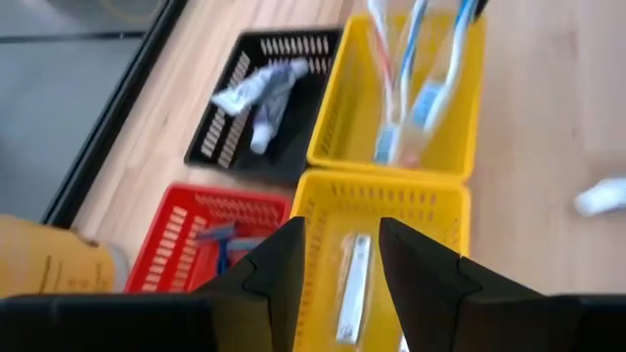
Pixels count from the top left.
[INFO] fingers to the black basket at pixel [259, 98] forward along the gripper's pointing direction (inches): 8.0
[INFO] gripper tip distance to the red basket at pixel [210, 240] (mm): 202
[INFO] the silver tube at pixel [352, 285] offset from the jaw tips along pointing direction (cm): 9.8
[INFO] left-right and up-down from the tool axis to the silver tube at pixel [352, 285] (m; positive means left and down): [-0.017, 0.099]
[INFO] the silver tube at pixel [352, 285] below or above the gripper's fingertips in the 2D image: below
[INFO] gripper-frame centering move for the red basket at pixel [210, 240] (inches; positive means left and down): [4.1, 3.6]
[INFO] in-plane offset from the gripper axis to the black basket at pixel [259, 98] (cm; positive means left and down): [6.2, -2.6]
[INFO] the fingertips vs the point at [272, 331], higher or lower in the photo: higher
